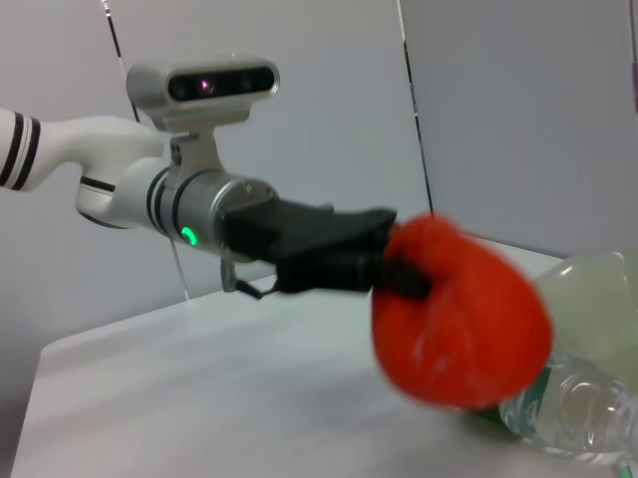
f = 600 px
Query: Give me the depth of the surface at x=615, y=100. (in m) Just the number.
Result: 0.585
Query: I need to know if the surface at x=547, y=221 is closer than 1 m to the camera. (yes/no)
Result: Yes.
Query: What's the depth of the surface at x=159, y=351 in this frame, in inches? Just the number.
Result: 26.5
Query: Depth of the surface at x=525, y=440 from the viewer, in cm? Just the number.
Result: 39.2
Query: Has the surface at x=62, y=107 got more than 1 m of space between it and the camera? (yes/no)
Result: No.
